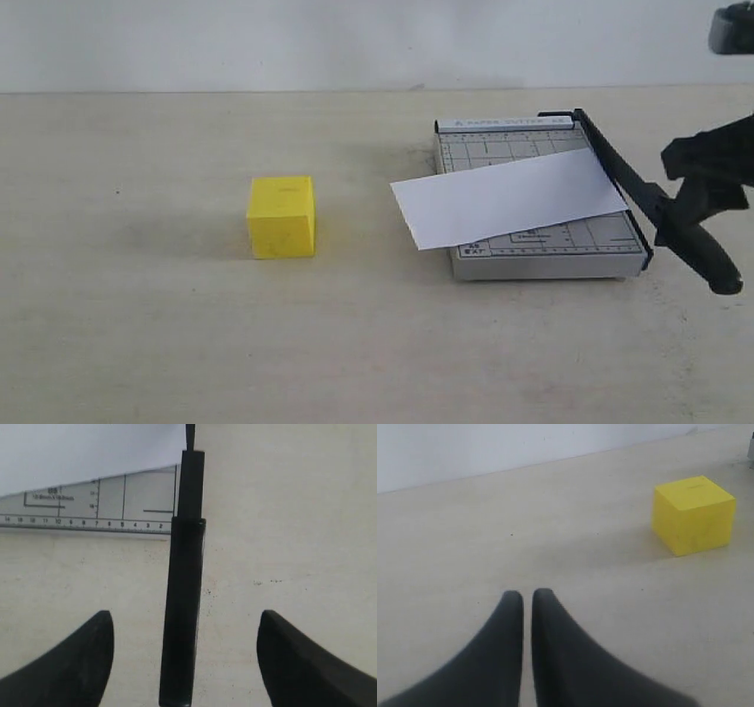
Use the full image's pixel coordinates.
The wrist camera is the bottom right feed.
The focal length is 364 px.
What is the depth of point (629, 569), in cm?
38.7
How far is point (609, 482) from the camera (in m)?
0.562
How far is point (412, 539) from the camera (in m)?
0.500
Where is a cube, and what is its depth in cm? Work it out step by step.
Pixel: (692, 514)
Endpoints: (651, 524), (736, 505)
Size in pixels = √((736 - 651)² + (524 - 505)²) = 87 px
Actual size ≈ 9.1 cm
Distance from the camera = focal length · actual size / size in pixels = 364 · 9.1 / 87 = 38.1 cm
